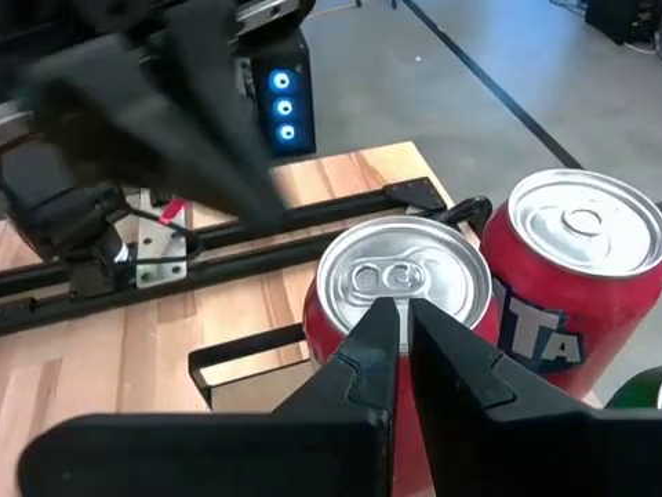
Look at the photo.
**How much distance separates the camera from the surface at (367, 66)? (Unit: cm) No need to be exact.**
266 centimeters.

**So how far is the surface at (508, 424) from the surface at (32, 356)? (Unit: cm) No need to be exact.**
51 centimeters.

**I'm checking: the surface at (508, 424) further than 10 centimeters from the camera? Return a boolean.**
False

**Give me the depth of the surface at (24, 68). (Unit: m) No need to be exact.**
0.14 meters.

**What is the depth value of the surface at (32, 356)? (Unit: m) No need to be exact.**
0.45 meters.

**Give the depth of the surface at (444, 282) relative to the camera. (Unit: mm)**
134 millimeters.

